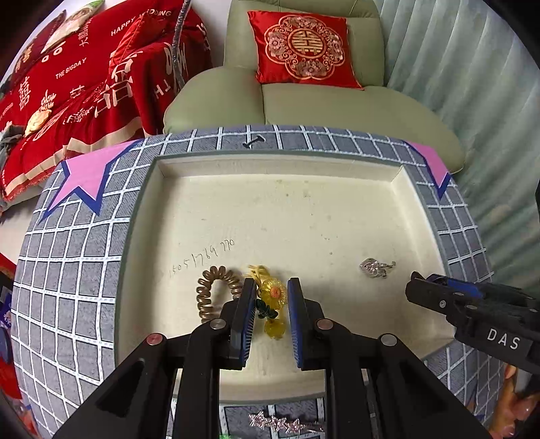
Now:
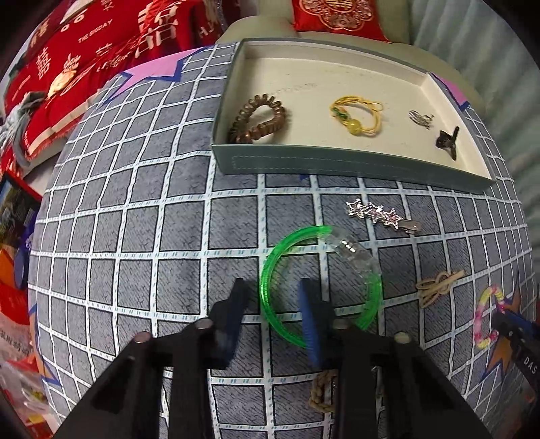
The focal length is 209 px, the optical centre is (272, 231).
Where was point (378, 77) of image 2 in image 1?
[333, 189]
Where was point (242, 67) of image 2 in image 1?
[151, 210]
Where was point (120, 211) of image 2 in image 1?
[75, 377]
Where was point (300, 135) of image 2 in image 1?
hidden
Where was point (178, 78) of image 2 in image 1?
[98, 207]
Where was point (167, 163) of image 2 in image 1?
[96, 346]
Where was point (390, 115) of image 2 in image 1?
[333, 276]
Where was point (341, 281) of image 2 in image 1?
out of view
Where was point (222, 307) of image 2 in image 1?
on the gripper
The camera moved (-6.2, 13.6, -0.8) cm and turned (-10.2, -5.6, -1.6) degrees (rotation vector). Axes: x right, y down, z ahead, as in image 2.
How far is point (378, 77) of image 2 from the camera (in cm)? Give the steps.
Match in image 1: (333, 189)
Lens distortion: too large to triangulate
Depth ≈ 20.4 cm
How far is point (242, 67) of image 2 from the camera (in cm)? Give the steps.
Match in image 1: (151, 210)
Lens distortion: too large to triangulate
Depth ≈ 18.7 cm
